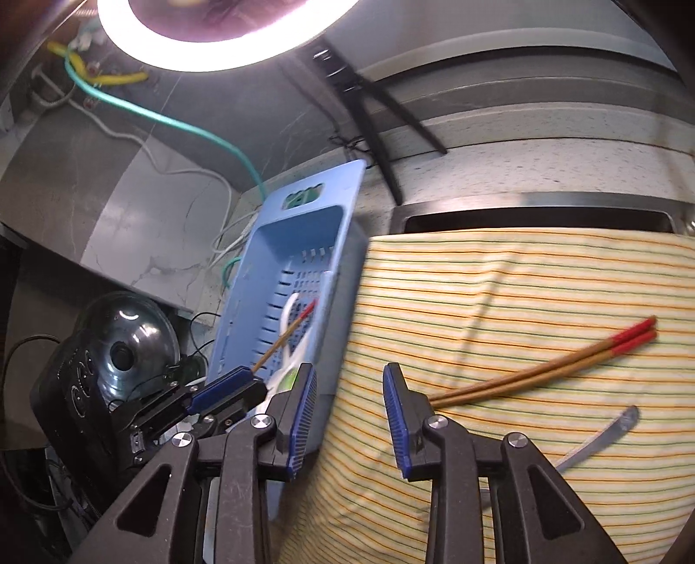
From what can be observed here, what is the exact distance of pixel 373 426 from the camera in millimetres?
208

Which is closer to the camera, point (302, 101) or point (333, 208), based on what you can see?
point (333, 208)

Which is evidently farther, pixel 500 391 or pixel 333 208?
pixel 333 208

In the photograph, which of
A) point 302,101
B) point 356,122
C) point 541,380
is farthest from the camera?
point 302,101

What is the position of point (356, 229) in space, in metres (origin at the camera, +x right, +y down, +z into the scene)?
(0.008, -0.072, 0.263)

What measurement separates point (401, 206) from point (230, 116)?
31.4 cm

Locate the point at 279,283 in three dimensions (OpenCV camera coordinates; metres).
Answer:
(-0.101, -0.027, 0.382)

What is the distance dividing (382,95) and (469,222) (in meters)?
0.17

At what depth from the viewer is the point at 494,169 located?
256mm

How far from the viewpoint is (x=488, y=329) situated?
0.18 metres

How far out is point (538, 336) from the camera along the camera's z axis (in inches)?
6.13

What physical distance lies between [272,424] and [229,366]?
28.7cm

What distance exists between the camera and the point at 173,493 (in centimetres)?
4.4

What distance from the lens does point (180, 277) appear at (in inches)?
18.23

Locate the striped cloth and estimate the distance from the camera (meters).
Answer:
(499,282), 0.185 meters

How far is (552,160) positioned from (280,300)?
40.2 centimetres

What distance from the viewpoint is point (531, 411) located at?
142 mm

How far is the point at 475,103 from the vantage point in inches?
9.03
